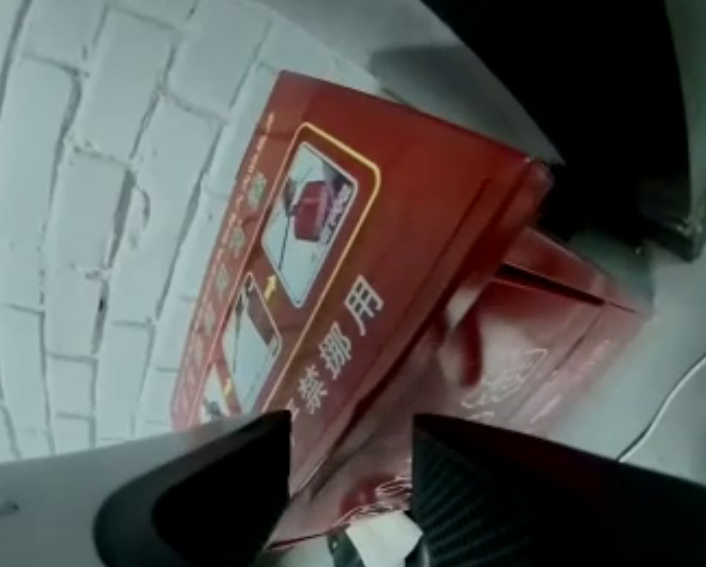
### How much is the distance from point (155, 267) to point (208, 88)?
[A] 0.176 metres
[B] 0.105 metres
[A] 0.176 metres

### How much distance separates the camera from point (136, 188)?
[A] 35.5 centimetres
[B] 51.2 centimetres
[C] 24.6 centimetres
[C] 24.6 centimetres

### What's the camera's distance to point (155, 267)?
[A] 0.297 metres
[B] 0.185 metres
[A] 0.297 metres

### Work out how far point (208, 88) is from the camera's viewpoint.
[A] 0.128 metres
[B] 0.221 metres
[B] 0.221 metres

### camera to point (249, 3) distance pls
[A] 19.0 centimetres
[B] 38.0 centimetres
[A] 19.0 centimetres

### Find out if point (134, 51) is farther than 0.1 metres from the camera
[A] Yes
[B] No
[A] Yes

